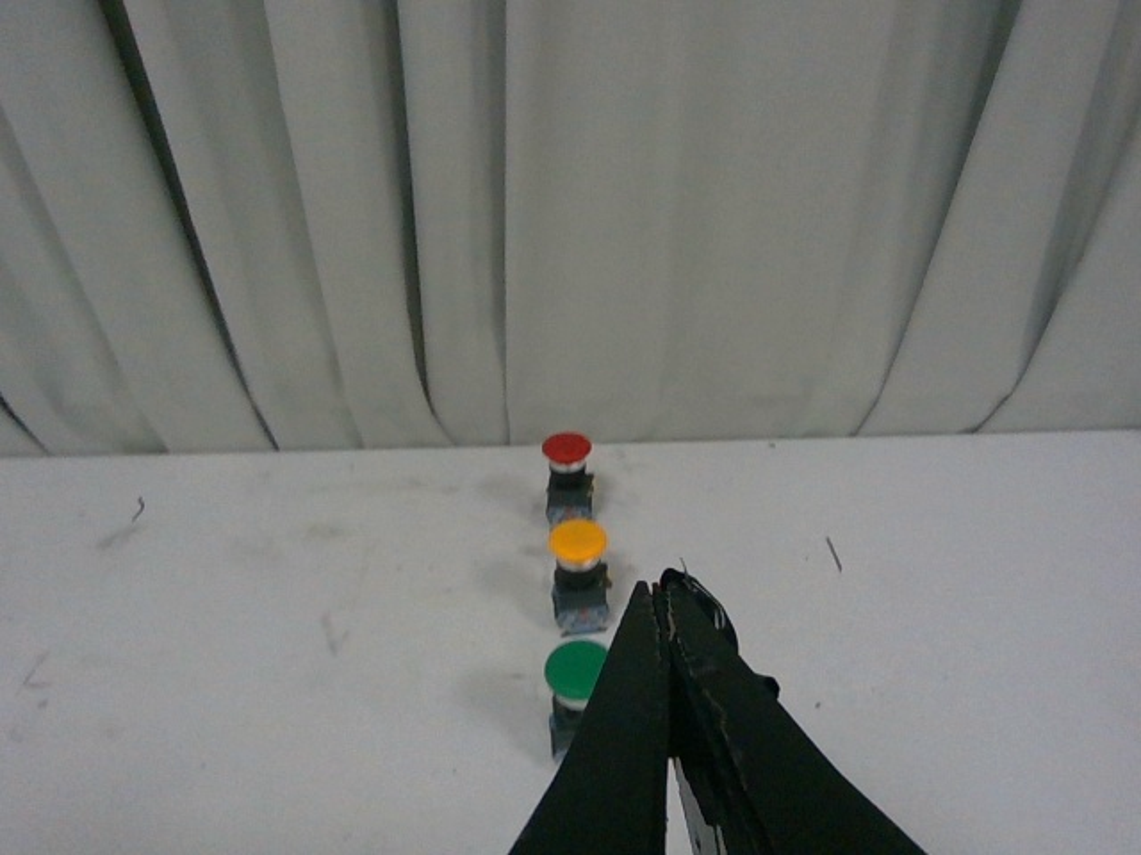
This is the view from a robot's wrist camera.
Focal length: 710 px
Does the yellow button @ (576, 542) have a width larger than 80 millimetres?
1: Yes 2: No
Answer: 2
Which sits closer to the camera, the green button @ (573, 668) or the yellow button @ (576, 542), in this frame?
1: the green button 2: the yellow button
Answer: 1
What is the distance between the camera and the red-capped button @ (564, 449)?
1: 1162 millimetres 2: 547 millimetres
Answer: 2
